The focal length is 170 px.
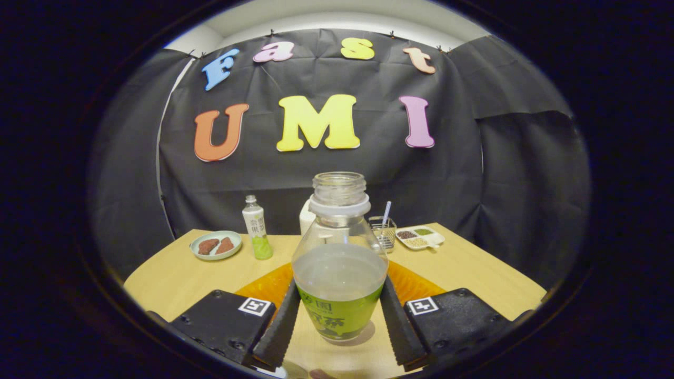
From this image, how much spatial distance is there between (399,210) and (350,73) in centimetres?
79.6

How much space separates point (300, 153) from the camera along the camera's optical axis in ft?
2.145

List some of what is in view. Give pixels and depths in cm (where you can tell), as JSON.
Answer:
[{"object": "table", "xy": [474, 268], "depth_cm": 31.2}, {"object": "divided dish", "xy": [419, 237], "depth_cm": 53.5}, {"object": "plate", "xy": [215, 245], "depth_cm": 45.4}, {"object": "bottle", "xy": [340, 263], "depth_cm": 8.9}, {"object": "wire basket", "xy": [384, 231]}]

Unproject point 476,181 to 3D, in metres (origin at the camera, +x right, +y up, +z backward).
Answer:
(0.753, 0.071, -0.723)

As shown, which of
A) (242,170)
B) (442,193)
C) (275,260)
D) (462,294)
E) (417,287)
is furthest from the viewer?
(442,193)

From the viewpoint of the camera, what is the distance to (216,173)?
60.4 cm

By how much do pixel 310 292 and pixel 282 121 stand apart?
0.720 metres

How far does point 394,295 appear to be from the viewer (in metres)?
0.083

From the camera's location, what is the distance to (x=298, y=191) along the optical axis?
669mm

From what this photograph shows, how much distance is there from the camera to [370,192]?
70.4cm

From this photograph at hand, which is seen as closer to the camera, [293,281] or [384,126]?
[293,281]

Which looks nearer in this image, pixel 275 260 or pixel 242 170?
pixel 275 260

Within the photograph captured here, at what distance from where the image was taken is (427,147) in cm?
69.2

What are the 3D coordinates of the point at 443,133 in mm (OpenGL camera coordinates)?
(511, 339, -688)

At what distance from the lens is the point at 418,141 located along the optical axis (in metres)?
0.684

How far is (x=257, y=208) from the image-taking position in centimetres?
41.5

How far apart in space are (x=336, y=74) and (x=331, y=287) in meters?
0.887

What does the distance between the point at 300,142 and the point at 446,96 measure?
0.844 metres
